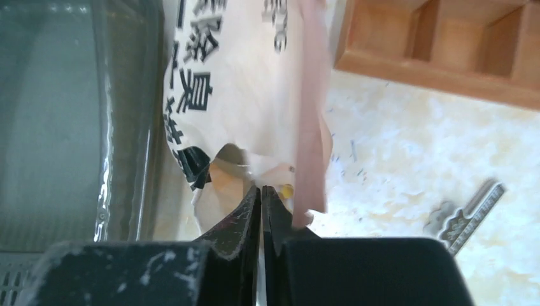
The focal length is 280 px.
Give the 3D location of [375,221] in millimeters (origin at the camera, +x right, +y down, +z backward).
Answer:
(120, 76, -313)

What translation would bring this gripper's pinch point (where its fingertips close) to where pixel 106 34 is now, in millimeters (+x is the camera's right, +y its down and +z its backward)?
(-129, -118, -72)

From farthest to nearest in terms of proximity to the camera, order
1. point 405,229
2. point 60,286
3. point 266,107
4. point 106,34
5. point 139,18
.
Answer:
1. point 405,229
2. point 139,18
3. point 106,34
4. point 266,107
5. point 60,286

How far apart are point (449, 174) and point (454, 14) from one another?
0.602ft

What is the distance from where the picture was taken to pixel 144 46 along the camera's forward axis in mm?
253

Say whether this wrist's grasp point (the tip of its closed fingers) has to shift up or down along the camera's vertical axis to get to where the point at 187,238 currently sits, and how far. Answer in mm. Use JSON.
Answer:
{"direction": "down", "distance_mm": 75}

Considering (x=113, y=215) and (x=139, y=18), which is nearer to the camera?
(x=113, y=215)

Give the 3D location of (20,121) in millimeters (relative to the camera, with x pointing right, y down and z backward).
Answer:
(-293, -39, -319)

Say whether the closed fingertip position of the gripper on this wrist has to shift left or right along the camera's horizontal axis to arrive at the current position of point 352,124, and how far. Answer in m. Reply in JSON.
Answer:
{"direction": "right", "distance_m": 0.100}

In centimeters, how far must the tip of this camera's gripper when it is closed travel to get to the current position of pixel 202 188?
3.5

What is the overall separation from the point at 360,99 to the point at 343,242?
31.2 centimetres

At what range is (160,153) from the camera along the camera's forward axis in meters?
0.320

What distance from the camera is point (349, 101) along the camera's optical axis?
1.054 ft

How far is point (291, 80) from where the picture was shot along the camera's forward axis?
0.410ft

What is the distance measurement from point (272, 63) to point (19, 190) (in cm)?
35.8

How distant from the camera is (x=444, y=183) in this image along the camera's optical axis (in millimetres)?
315

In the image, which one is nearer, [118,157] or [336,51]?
[118,157]

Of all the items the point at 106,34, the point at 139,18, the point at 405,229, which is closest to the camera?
the point at 106,34

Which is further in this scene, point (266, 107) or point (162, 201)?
point (162, 201)

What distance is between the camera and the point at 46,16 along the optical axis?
326 millimetres

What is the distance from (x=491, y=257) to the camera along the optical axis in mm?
309

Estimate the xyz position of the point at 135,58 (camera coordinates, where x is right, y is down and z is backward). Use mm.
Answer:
(-119, -85, -242)

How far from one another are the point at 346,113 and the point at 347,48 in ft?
0.242

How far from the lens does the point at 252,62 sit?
12.6 centimetres

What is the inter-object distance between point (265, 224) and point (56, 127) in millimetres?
340

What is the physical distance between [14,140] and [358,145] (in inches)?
15.79

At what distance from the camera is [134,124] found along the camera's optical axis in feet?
0.793
